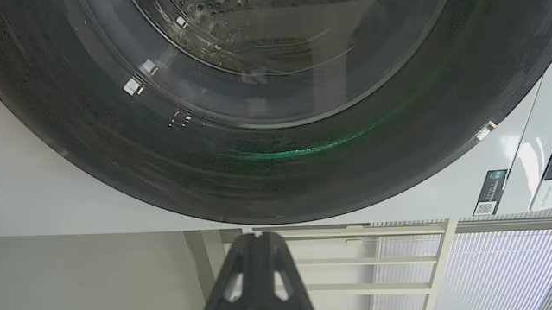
camera-to-door at (257, 160) distance - 40.0 cm
the surface at (22, 177) vs the surface at (87, 136) closest - the surface at (87, 136)
estimated 3D distance, the surface at (282, 74) to the door at (257, 160) - 8.2 cm
camera range to the surface at (328, 162) - 39.4 cm
real distance the surface at (429, 193) to the surface at (144, 185) - 28.9 cm
the surface at (429, 193) camera depth - 44.8 cm
line length the surface at (87, 136) to the surface at (22, 177) - 12.7 cm
the surface at (282, 74) camera range - 39.1 cm
